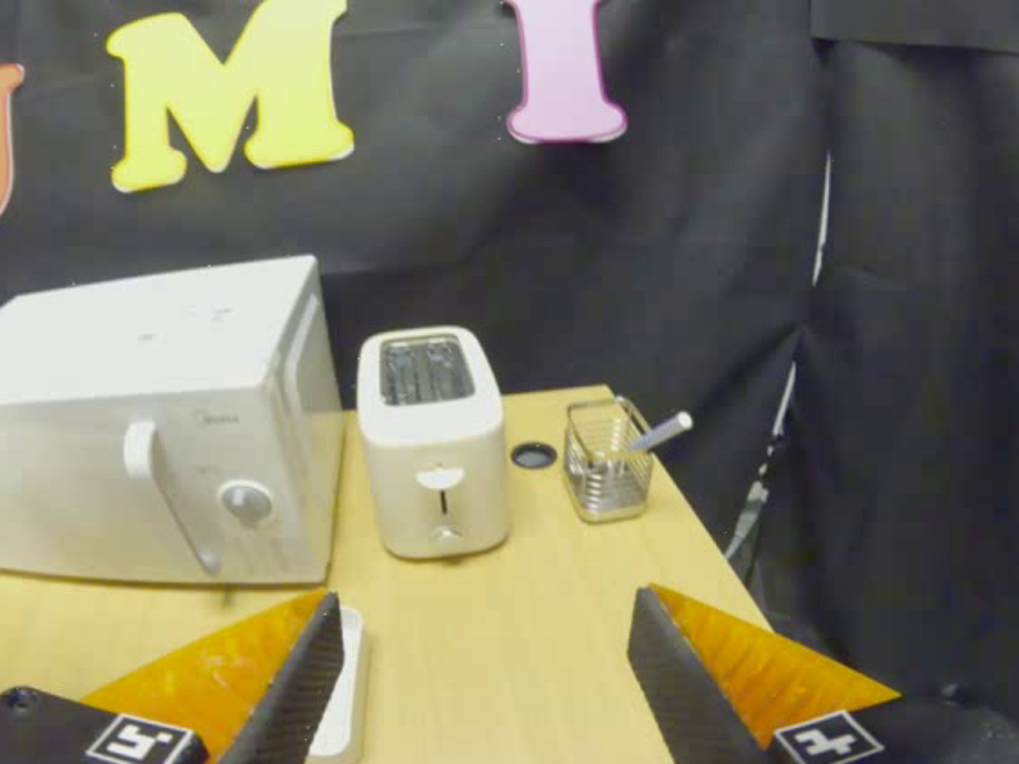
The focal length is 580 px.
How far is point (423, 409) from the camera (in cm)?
49.6
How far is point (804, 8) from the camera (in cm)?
60.7
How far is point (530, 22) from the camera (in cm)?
65.4
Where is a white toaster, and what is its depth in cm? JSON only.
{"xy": [428, 383], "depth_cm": 54.2}
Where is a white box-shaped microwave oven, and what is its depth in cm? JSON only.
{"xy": [122, 420], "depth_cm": 37.4}
